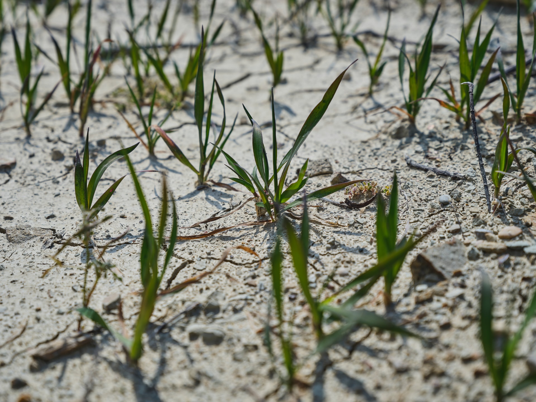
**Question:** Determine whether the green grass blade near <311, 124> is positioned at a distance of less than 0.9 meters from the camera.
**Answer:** Yes.

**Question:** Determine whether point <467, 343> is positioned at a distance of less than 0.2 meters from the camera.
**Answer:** No.

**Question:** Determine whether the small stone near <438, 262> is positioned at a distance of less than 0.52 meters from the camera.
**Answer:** Yes.

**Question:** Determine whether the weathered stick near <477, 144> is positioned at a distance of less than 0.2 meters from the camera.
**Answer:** No.

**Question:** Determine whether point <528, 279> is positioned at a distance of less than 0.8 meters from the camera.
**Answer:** Yes.

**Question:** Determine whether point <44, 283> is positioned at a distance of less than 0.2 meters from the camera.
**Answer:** No.

